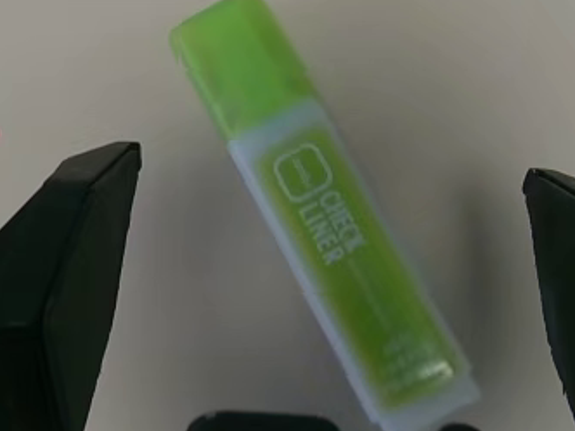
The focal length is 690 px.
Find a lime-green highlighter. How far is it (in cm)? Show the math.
Pixel: (321, 212)
Opposite edges: (278, 240), (368, 190)
Apparent size = sqrt((368 - 278)**2 + (240 - 190)**2) = 103 px
Physical size ~ 2.3 cm
Distance from the camera = focal length * physical size / apparent size = 690 * 2.3 / 103 = 15.4 cm
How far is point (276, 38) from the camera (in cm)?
16.5
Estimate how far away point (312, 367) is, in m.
0.15
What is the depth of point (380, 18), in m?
0.17
